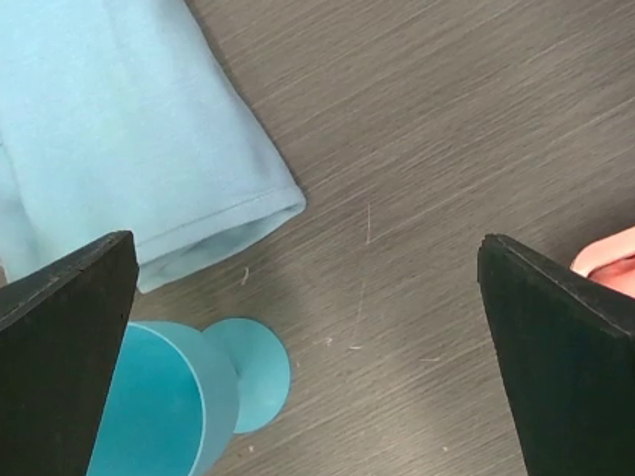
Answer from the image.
Tell me whether the jaws would still fall short of the soft blue cloth at pixel (103, 122) once pushed 80 millimeters along their axis. yes
What is the lateral distance, with direction, from the gripper tips to the soft blue cloth at pixel (103, 122)? [millimetres] 138 millimeters to the left
